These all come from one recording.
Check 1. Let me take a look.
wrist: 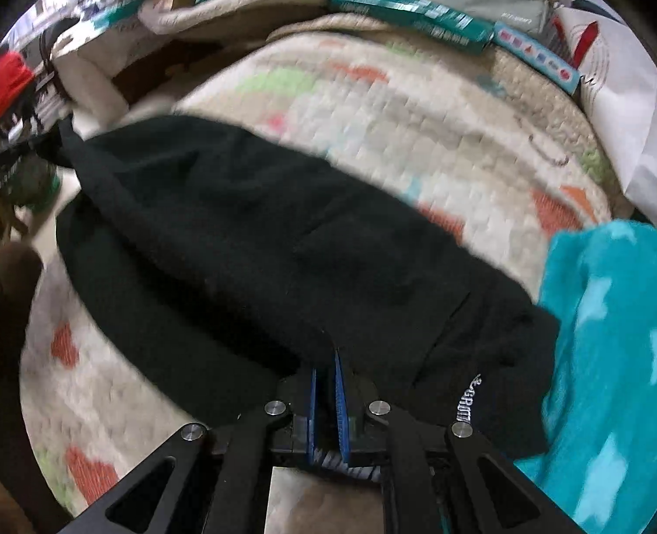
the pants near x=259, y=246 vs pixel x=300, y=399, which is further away pants near x=259, y=246
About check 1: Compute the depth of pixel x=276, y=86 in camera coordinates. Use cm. 27
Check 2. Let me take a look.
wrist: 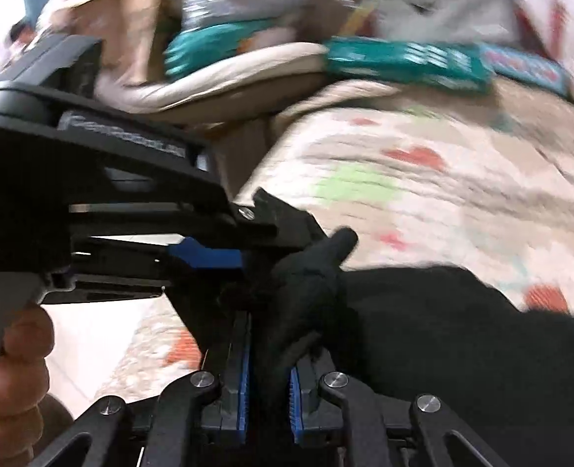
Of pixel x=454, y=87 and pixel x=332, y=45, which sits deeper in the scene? pixel x=332, y=45
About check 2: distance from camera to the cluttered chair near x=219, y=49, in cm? 56
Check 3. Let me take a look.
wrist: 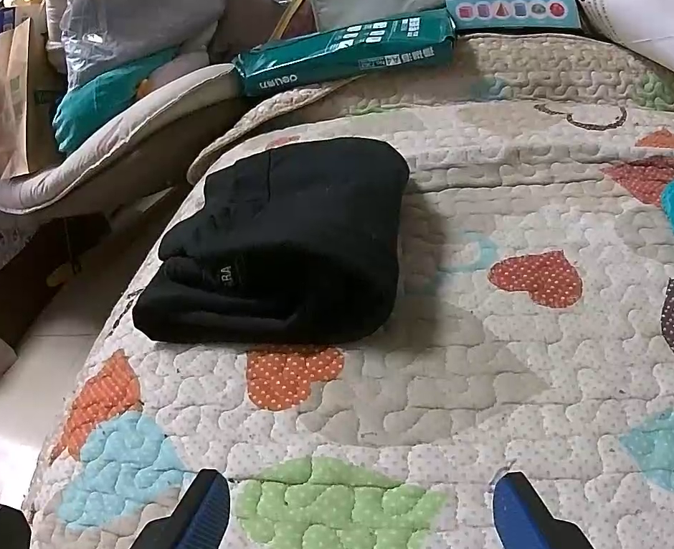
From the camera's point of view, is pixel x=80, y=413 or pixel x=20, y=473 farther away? pixel x=20, y=473
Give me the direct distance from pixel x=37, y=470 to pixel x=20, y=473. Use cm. 62
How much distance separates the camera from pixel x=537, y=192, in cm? 34
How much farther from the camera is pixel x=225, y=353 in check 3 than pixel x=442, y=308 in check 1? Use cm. 12
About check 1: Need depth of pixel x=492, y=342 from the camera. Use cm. 14
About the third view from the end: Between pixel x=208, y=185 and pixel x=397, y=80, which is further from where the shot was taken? pixel x=397, y=80
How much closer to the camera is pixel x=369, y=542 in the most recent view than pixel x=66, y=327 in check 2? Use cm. 44
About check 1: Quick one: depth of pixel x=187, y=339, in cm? 15
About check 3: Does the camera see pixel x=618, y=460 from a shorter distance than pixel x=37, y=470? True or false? True.
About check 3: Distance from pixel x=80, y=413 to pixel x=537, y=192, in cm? 40
